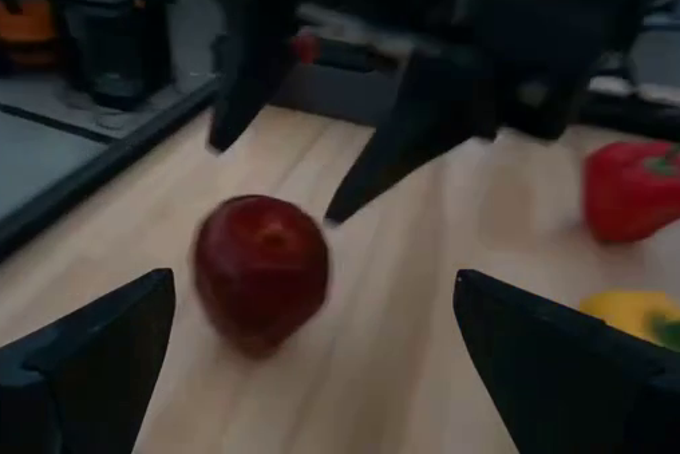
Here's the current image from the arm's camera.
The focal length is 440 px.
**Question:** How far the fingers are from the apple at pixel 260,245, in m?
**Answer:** Approximately 0.094 m.

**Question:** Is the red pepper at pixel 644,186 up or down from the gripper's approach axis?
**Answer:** Down.

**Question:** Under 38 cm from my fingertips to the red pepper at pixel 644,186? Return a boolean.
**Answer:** True

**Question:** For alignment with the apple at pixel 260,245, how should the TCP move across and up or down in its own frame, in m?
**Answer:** 0.021 m left and 0.026 m down.

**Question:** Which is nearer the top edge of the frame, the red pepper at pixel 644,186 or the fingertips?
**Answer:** The red pepper at pixel 644,186.

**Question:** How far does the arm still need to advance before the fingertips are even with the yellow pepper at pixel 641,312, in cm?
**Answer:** Approximately 6.8 cm.

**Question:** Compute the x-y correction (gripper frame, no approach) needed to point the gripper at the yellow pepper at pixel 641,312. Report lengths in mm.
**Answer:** 148 mm right and 49 mm down.

